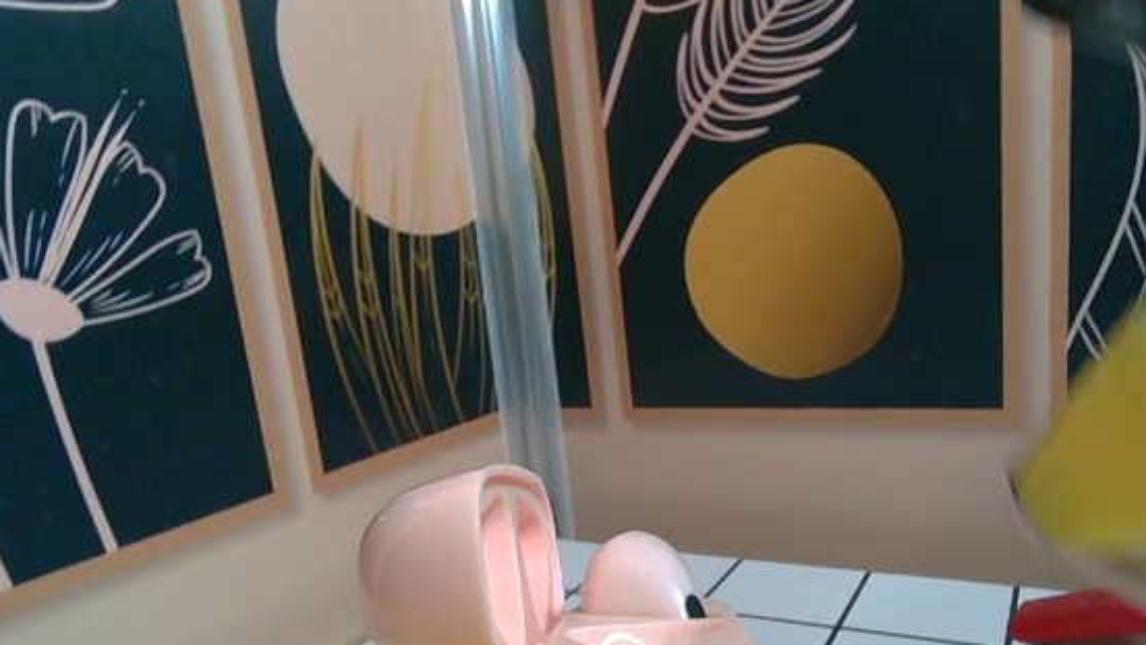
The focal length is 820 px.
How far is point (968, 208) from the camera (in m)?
0.58
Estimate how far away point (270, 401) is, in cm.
54.3
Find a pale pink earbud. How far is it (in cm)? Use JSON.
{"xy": [637, 577], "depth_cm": 8.7}
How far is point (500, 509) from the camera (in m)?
0.08
